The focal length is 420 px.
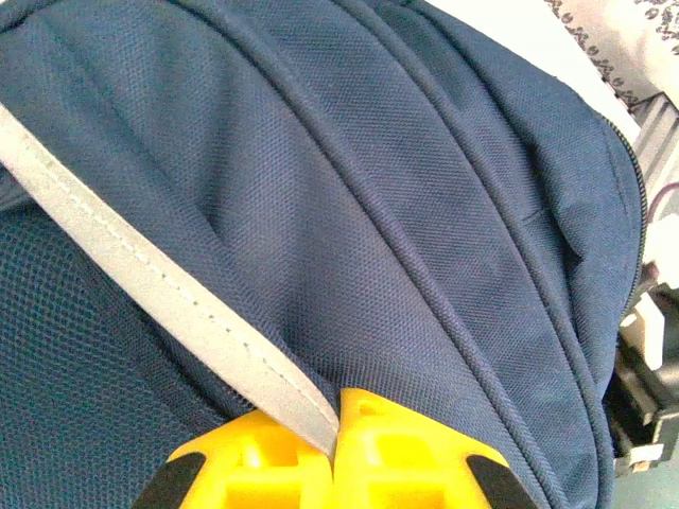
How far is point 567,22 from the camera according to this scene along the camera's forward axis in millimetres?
577

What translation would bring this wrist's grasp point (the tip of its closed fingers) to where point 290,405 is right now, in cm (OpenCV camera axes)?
(-0.8, -0.9, -2.4)

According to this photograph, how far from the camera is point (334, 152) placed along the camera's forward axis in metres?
0.096

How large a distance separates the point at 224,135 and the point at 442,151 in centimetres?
5.6

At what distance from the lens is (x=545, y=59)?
0.505m

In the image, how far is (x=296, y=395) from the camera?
0.071 m

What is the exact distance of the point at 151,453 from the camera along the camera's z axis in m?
0.082

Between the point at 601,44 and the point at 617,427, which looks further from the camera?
the point at 601,44

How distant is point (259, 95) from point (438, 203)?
2.04 inches

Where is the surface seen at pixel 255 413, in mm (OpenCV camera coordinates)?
(-14, 29, 77)

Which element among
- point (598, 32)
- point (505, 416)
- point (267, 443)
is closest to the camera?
point (267, 443)

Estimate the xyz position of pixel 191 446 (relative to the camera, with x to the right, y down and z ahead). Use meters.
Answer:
(-0.023, 0.030, 0.066)

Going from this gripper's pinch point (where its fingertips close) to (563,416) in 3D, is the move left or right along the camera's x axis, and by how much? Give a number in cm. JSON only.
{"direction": "right", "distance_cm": 6.9}

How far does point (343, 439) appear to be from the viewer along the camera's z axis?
6.9cm

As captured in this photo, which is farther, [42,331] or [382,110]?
[382,110]

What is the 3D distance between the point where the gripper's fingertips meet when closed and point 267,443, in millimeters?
25

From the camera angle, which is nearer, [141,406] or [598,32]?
[141,406]

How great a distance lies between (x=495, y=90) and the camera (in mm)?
124

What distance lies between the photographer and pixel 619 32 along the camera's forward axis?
54.9 centimetres

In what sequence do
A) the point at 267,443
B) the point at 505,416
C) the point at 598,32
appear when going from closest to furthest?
the point at 267,443 → the point at 505,416 → the point at 598,32

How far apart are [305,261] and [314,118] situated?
33mm

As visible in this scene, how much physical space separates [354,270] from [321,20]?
0.063 meters

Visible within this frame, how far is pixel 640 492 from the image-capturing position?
1.499ft

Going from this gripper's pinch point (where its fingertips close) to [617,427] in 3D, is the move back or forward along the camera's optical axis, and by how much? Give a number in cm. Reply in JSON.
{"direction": "forward", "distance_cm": 10.3}

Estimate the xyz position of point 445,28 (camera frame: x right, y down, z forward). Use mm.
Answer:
(34, -69, 125)

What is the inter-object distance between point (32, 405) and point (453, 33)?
0.143m
